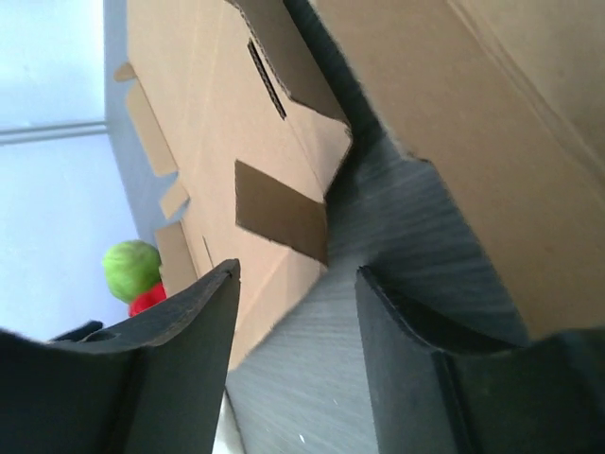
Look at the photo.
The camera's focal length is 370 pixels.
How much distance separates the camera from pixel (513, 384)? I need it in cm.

4.6 centimetres

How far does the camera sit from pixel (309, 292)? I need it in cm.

19.8 centimetres

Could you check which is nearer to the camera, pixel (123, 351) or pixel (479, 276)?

pixel (123, 351)

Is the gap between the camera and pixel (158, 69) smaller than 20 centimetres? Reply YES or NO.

NO

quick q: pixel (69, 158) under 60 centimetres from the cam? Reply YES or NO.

NO

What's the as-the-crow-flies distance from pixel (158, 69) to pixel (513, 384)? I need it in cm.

36.1 centimetres

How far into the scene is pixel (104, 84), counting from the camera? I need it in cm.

67.6 centimetres

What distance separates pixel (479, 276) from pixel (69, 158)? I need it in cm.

90.7 centimetres

